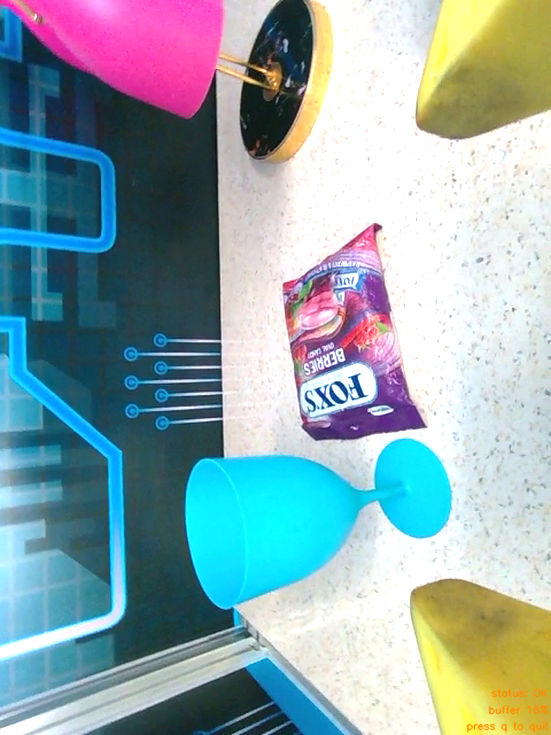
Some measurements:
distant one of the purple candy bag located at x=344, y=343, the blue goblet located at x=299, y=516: The purple candy bag
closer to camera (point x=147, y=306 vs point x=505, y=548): Point x=505, y=548
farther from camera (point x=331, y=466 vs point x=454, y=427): Point x=331, y=466
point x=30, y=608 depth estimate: 51.9 centimeters
